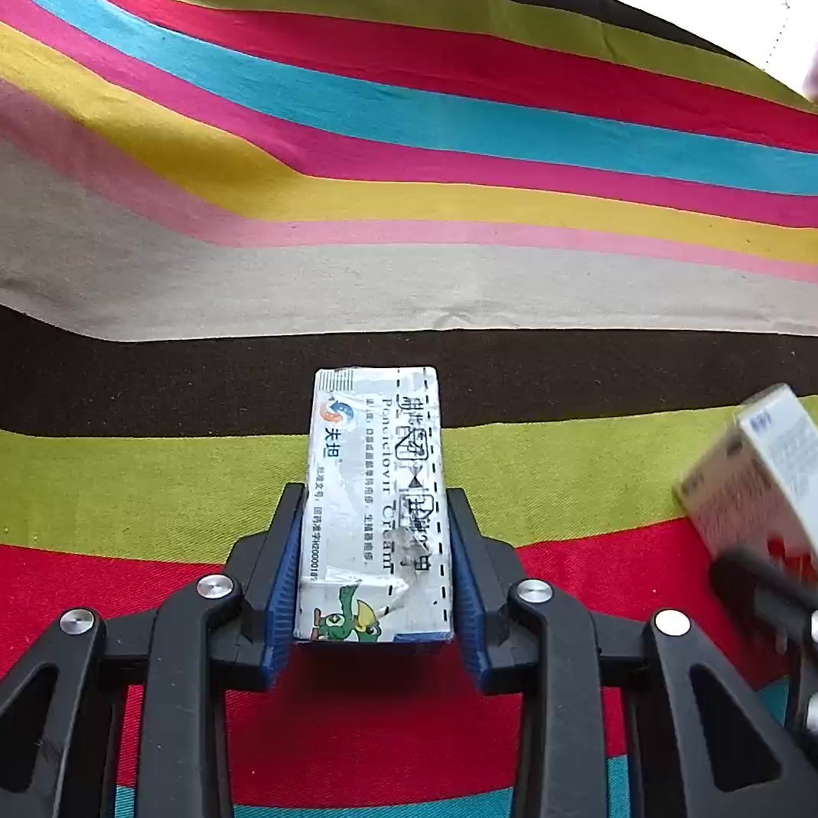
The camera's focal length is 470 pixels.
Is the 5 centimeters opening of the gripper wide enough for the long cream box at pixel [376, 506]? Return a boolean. True
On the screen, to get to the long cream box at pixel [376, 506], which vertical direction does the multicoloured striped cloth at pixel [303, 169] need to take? down
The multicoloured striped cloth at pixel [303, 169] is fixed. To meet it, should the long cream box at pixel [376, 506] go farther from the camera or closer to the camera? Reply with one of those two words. farther
